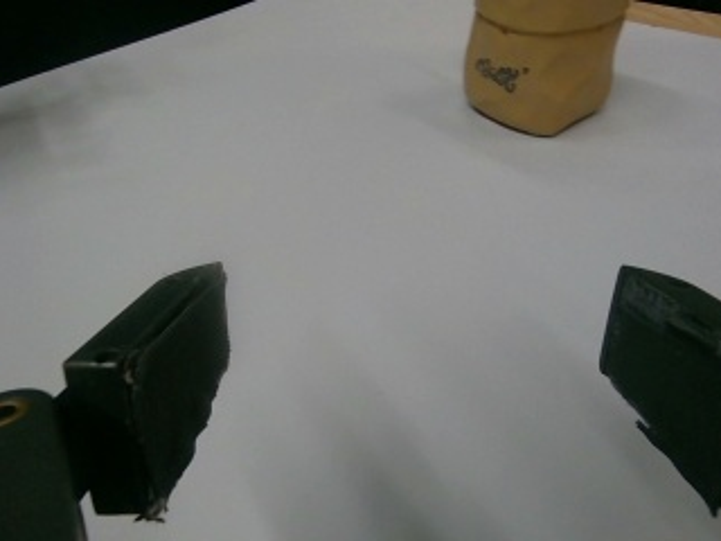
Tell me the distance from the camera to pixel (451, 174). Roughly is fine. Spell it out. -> Twenty-seven centimetres.
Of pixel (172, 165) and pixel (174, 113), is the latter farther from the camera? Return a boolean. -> True
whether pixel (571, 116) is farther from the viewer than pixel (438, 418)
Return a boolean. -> True
